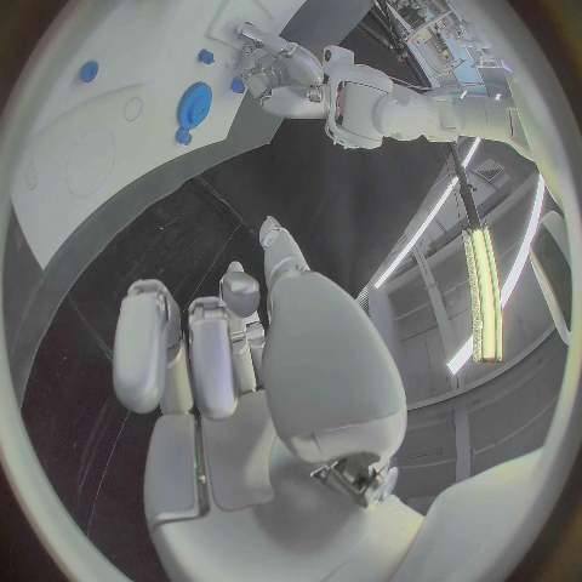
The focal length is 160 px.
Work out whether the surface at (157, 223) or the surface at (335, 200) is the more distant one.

surface at (335, 200)

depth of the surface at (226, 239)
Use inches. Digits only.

35.5

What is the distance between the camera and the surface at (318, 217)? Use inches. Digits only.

42.2

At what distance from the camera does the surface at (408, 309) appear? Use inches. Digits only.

93.3

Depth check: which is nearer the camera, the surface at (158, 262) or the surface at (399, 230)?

surface at (158, 262)

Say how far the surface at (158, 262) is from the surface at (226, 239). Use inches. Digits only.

15.4

